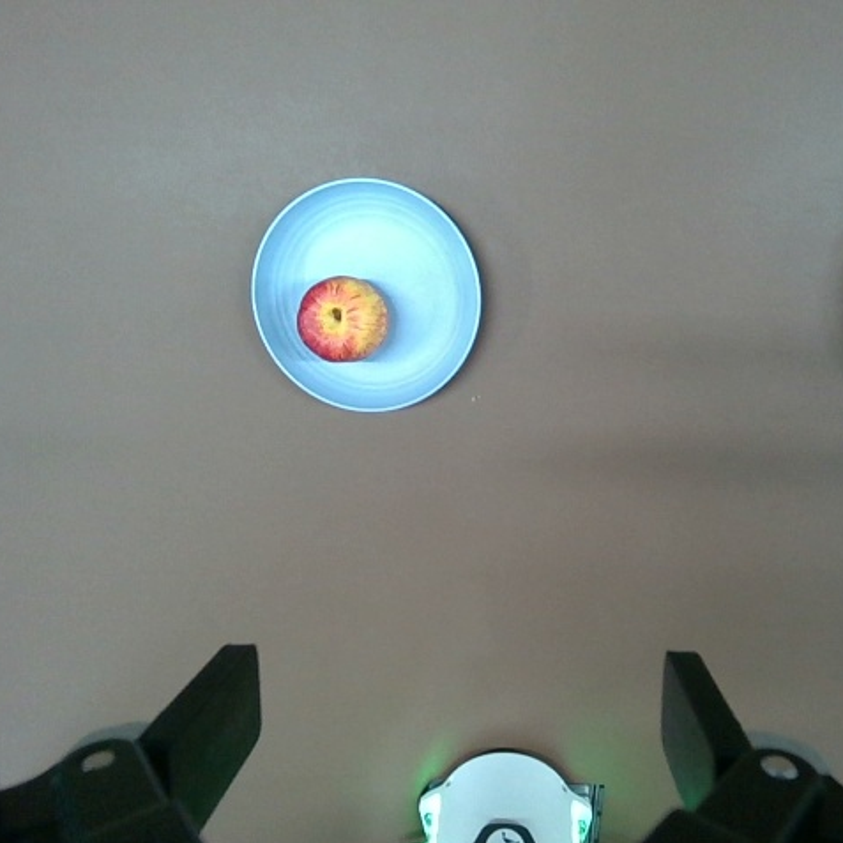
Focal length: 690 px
fingertip-to-apple at (345,317) distance (cm) = 43.8
